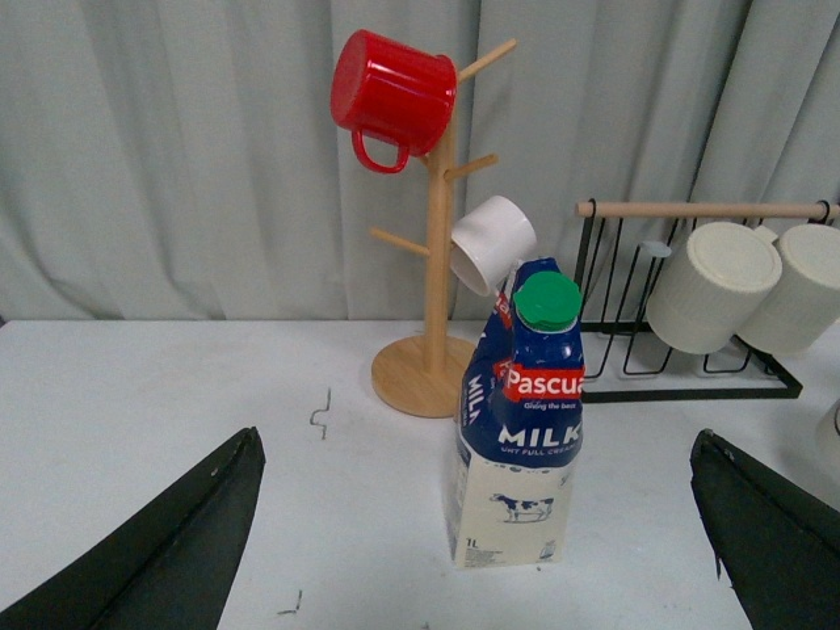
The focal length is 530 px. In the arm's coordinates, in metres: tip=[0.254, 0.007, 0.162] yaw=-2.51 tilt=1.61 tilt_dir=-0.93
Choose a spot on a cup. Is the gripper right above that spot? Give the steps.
Cup: pixel (494, 236)
Where the gripper would land: below the picture
Gap right in the picture ≈ 0.058 m
Gap up in the picture ≈ 0.363 m
Picture right, in the arm's axes = (cos(yaw), sin(yaw)) = (cos(-2.51), sin(-2.51)) = (-0.807, -0.590)
Picture up, in the arm's axes = (-sin(yaw), cos(yaw)) = (0.590, -0.807)
Move = gap right × picture right + gap up × picture up = 0.058 × (-0.807, -0.590) + 0.363 × (0.590, -0.807) = (0.167, -0.327) m
Goal = tip + move = (0.254, 0.007) + (0.167, -0.327) = (0.421, -0.320) m
Distance to move = √(0.167² + (-0.327)²) = 0.367 m
Lined up (within 0.02 m)? 0.367 ≥ 0.02, so no
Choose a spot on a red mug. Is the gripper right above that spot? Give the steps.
Red mug: pixel (391, 97)
Where the gripper would land: below the picture
Gap right in the picture ≈ -0.030 m
Gap up in the picture ≈ 0.303 m
Picture right, in the arm's axes = (cos(yaw), sin(yaw)) = (cos(-2.51), sin(-2.51)) = (-0.807, -0.590)
Picture up, in the arm's axes = (-sin(yaw), cos(yaw)) = (0.590, -0.807)
Move = gap right × picture right + gap up × picture up = -0.030 × (-0.807, -0.590) + 0.303 × (0.590, -0.807) = (0.203, -0.227) m
Goal = tip + move = (0.254, 0.007) + (0.203, -0.227) = (0.457, -0.220) m
Distance to move = √(0.203² + (-0.227)²) = 0.305 m
Lined up (within 0.02 m)? 0.305 ≥ 0.02, so no
